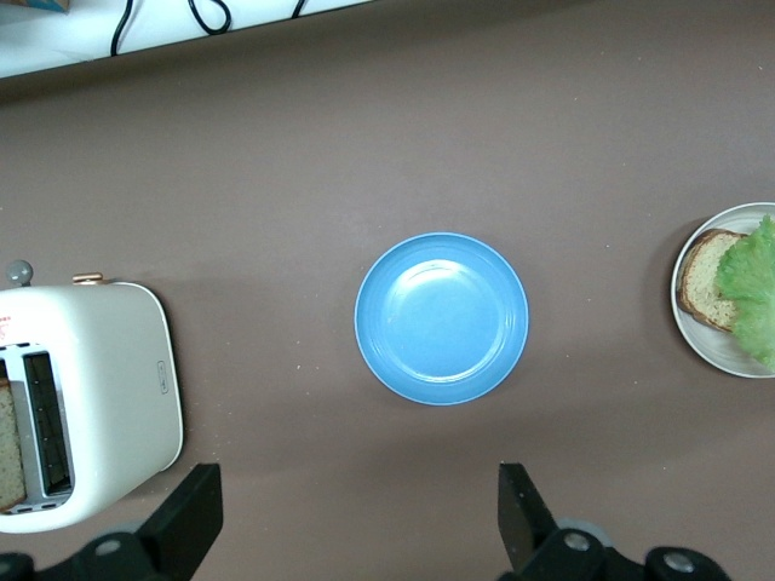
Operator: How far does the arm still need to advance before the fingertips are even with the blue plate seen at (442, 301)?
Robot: About 39.2 cm.
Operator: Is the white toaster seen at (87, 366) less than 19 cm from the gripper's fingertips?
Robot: No.
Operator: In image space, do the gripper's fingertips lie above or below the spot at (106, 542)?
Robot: Above.
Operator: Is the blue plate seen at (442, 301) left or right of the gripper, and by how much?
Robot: Right: 7.0 cm.
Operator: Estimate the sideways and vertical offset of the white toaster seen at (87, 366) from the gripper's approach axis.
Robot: Left: 26.5 cm, down: 2.4 cm.
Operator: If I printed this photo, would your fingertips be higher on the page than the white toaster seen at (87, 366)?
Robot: No.
